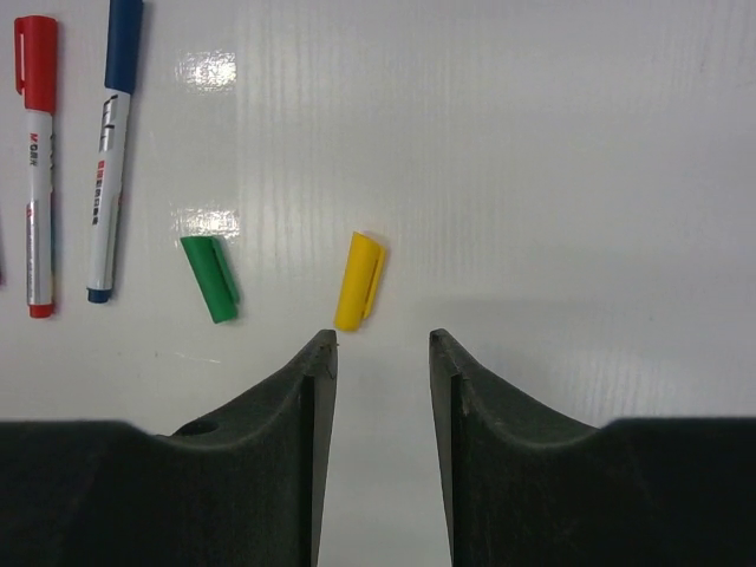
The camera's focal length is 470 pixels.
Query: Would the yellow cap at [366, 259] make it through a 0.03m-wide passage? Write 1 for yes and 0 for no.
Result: 1
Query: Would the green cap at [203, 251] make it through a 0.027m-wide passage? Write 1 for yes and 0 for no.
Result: 1
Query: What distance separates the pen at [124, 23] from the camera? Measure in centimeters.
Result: ~19.7cm
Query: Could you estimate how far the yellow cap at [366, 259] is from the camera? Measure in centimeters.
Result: ~19.1cm
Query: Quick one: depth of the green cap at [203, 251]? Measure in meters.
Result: ~0.205m
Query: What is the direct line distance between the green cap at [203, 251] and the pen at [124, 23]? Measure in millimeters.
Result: ~103mm
